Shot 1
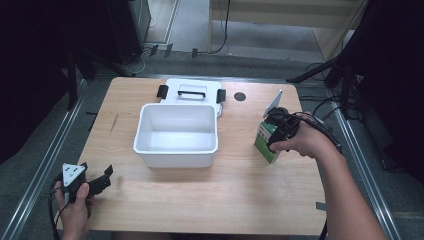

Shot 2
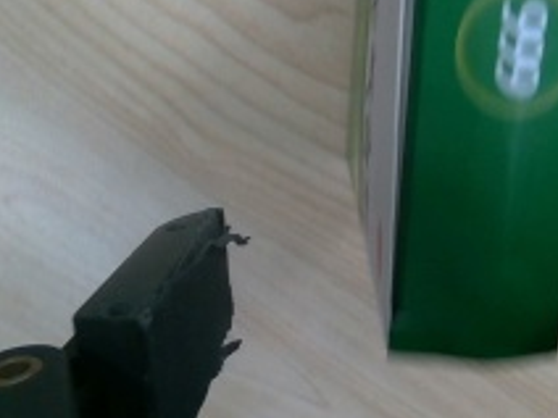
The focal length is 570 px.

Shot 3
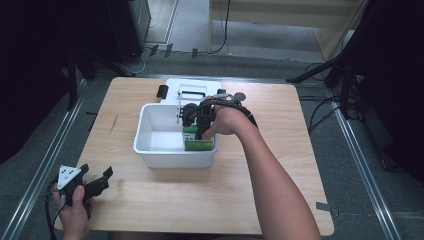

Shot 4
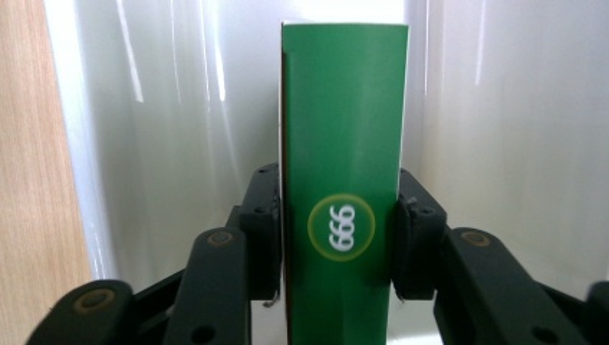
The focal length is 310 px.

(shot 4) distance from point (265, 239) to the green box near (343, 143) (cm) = 3.1
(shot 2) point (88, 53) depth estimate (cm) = 21.2
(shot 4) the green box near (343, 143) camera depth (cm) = 7.8
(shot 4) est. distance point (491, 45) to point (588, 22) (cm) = 6.3
